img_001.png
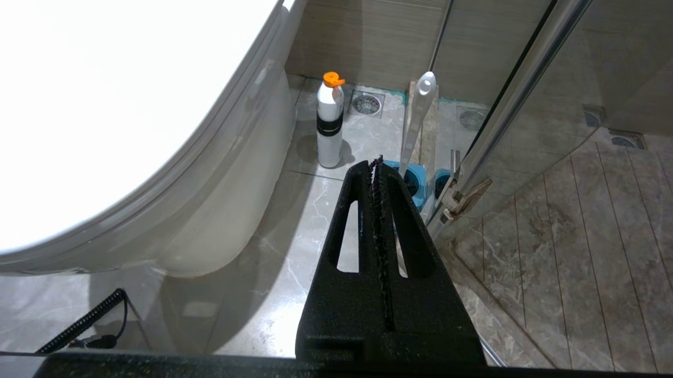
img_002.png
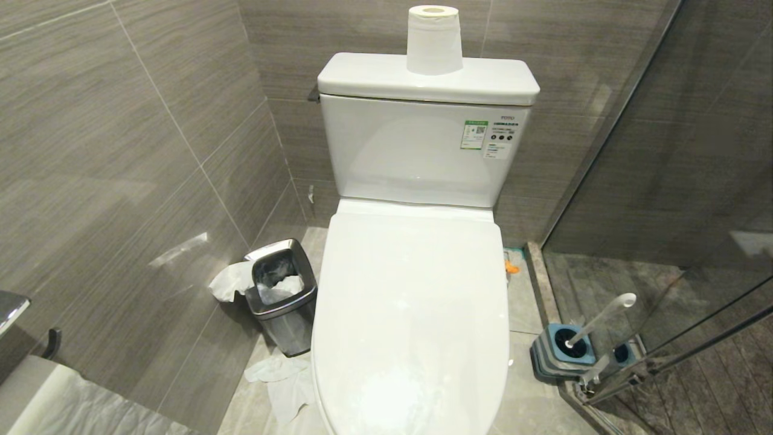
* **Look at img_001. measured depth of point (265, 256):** 69 cm
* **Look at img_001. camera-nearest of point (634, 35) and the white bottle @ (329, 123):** Point (634, 35)
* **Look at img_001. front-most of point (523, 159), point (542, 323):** Point (523, 159)
